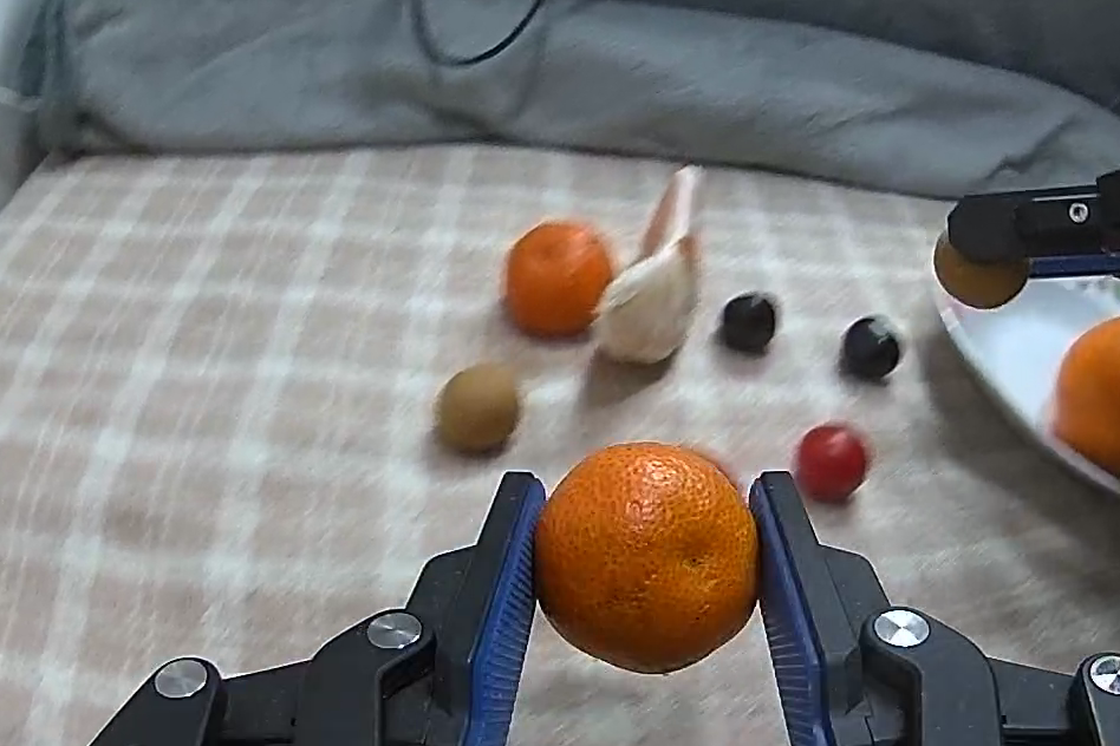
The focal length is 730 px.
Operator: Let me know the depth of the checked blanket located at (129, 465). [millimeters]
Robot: 174 mm.
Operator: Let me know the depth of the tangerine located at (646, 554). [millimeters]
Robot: 96 mm.
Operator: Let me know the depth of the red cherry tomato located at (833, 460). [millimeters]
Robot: 220 mm.
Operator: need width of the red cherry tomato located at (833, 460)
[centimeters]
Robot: 2.5 cm.
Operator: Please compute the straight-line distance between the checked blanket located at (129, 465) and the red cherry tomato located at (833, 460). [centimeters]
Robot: 21.9 cm.
